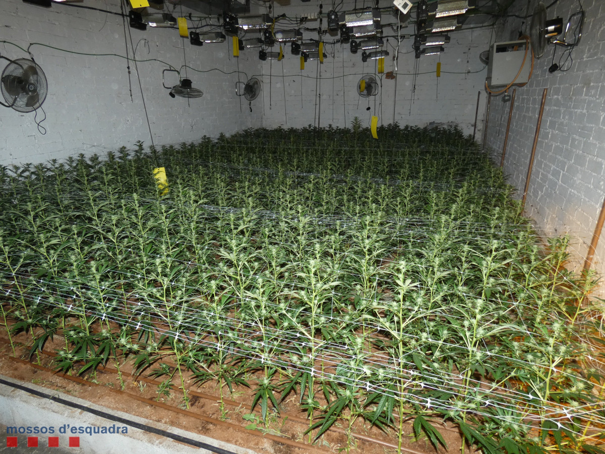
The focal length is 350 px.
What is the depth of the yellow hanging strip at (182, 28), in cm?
630.9
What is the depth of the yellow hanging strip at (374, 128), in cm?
531.2
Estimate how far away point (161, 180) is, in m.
4.50
